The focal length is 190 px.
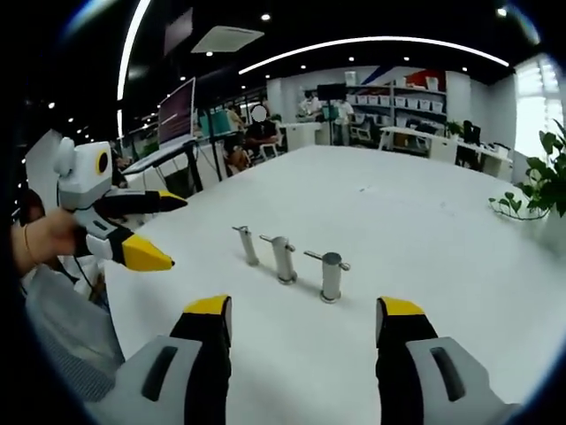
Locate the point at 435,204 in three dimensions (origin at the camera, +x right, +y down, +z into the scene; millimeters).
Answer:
(347, -27, 369)

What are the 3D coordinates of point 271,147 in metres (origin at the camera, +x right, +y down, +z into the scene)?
(-0.343, -0.966, 2.507)

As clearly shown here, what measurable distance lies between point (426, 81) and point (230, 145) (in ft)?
16.90

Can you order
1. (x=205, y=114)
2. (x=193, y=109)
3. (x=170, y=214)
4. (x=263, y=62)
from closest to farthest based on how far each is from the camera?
(x=170, y=214)
(x=193, y=109)
(x=205, y=114)
(x=263, y=62)

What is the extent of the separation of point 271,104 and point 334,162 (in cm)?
600.5

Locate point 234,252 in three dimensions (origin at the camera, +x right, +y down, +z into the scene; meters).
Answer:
(-0.101, 0.062, 0.297)

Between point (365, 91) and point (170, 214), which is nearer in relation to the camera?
point (170, 214)

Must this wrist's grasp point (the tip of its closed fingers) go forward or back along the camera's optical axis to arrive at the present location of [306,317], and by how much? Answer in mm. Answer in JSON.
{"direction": "forward", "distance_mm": 62}

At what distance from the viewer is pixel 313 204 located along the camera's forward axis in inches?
16.43

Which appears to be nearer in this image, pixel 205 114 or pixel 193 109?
pixel 193 109

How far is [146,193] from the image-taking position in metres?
0.20

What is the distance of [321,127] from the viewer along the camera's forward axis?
3.75m

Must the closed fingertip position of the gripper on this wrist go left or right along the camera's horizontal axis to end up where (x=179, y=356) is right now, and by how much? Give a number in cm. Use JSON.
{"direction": "left", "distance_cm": 4.7}

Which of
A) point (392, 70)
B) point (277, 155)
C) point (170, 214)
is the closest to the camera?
point (170, 214)

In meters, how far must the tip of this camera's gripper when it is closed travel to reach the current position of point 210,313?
0.07

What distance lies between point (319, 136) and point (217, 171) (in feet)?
8.99

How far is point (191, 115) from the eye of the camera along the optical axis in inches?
20.43

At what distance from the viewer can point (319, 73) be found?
459.1cm

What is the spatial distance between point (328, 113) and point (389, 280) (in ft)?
13.23

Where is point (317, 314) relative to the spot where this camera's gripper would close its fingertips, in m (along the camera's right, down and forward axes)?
(0.021, 0.050, 0.064)

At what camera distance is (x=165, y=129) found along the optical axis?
0.62m

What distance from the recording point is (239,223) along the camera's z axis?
37.8 centimetres

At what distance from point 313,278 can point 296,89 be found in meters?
6.57

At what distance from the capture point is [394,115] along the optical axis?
401.7 cm

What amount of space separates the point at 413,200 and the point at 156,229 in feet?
2.16

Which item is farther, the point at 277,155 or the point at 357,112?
the point at 357,112

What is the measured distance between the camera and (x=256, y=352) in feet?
0.50
